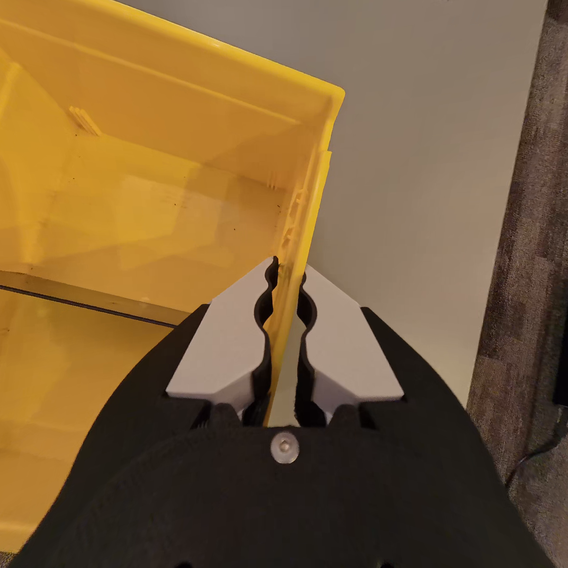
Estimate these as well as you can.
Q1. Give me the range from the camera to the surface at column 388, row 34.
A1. 249 mm, roughly.

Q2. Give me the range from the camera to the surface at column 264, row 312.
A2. 103 mm, roughly.

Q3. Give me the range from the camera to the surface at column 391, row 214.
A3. 236 mm, roughly.

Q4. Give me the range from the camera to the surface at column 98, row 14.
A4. 114 mm, roughly.

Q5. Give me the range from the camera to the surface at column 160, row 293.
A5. 198 mm, roughly.

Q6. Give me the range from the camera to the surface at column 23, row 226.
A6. 175 mm, roughly.

